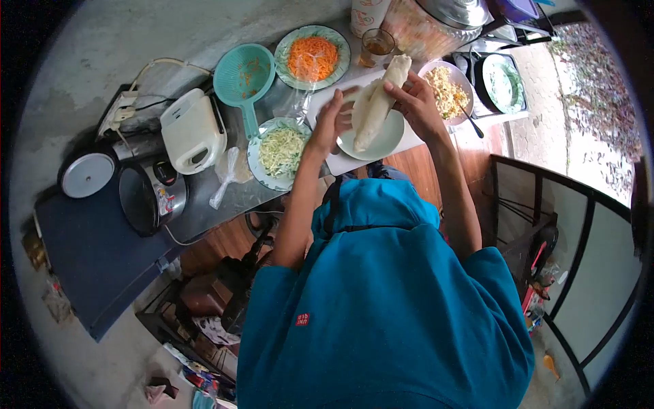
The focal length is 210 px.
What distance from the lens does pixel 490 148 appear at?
47.61 inches

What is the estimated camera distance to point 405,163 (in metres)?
1.37

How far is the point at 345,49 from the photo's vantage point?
45.9 centimetres

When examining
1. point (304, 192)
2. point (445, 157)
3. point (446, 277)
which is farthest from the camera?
point (304, 192)

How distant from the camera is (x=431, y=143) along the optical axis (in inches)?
12.22

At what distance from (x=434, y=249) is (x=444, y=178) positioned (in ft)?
0.42

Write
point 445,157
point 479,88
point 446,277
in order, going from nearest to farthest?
1. point 446,277
2. point 445,157
3. point 479,88

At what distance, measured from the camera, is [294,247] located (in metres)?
0.37

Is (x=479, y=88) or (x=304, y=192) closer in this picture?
(x=304, y=192)

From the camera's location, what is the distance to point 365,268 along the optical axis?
0.30 meters

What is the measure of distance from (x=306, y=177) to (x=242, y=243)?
1.49 meters

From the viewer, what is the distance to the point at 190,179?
630 millimetres

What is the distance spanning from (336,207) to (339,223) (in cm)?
5.6

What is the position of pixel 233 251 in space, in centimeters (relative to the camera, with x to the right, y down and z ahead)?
(-86.7, 39.9, 173.6)

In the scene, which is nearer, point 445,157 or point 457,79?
point 445,157

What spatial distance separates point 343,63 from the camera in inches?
18.83

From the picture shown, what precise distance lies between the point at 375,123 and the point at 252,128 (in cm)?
34.1

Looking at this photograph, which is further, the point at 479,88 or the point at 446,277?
the point at 479,88

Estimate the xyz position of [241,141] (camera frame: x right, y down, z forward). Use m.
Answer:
(-0.301, -0.227, 0.651)

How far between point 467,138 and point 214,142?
156.9 cm

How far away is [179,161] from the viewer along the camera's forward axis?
52.4 centimetres

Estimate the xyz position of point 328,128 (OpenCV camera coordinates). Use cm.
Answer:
(0.0, -13.3, 33.2)

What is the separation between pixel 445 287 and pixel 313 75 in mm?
563
